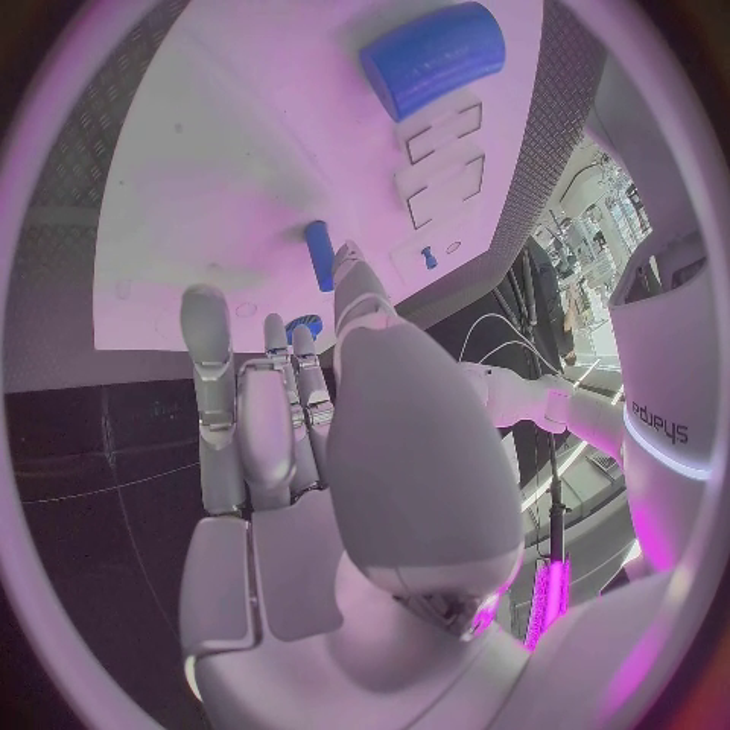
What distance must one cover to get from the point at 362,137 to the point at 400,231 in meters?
0.100

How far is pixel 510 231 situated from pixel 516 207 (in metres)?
0.072

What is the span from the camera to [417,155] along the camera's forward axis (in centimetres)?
10.0

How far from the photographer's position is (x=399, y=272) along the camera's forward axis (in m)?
0.260

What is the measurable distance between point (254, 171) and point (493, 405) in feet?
1.465

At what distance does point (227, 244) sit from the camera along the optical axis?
114 millimetres

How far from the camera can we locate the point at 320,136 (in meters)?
0.082

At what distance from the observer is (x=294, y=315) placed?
249 millimetres

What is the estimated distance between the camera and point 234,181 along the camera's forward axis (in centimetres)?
8.2

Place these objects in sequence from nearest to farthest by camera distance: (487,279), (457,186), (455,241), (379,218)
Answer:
(457,186)
(379,218)
(455,241)
(487,279)

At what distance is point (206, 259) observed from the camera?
113mm

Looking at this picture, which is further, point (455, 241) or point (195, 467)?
point (195, 467)

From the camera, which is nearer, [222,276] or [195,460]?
[222,276]

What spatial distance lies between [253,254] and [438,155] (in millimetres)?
141

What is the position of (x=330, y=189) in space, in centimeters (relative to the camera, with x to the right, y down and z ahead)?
(-1.8, -9.2, 11.6)

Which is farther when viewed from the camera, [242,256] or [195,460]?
[195,460]

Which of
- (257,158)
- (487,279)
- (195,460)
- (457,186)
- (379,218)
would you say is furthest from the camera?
(195,460)

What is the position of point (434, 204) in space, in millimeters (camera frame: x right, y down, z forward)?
(60, -101, 137)

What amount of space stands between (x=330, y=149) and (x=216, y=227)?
0.255 feet

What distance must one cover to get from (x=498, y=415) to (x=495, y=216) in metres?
0.300

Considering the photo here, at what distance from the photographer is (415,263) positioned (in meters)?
0.253

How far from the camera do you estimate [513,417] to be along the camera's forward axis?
1.204ft

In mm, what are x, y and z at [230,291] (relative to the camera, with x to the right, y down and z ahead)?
(-110, -50, 153)
